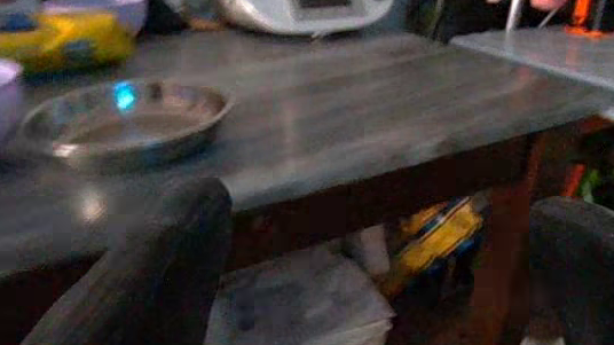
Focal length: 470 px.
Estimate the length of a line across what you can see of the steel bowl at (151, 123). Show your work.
Actual span ≈ 14.3 cm
Opposite edges: (20, 131), (222, 120)
Span in pixels = √((222 − 20)² + (131 − 120)²) = 202 px
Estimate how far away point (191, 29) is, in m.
0.788
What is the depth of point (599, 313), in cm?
7.7
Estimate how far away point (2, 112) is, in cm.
32.0
